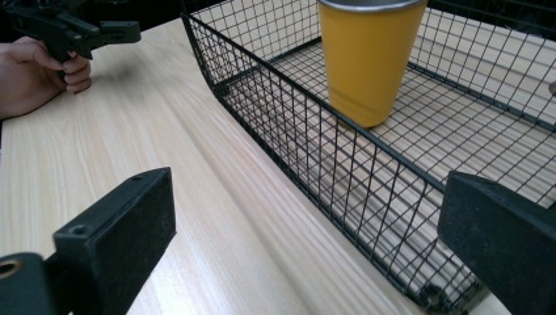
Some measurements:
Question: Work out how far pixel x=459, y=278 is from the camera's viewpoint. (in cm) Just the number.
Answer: 17.6

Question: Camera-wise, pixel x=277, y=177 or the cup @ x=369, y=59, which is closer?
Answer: cup @ x=369, y=59

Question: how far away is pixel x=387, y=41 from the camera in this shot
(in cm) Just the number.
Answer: 19.8

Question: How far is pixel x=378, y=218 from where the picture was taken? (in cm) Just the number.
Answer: 21.2

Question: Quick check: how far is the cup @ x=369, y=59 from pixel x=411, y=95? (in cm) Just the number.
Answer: 11.9

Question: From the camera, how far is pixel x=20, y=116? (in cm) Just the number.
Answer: 37.9

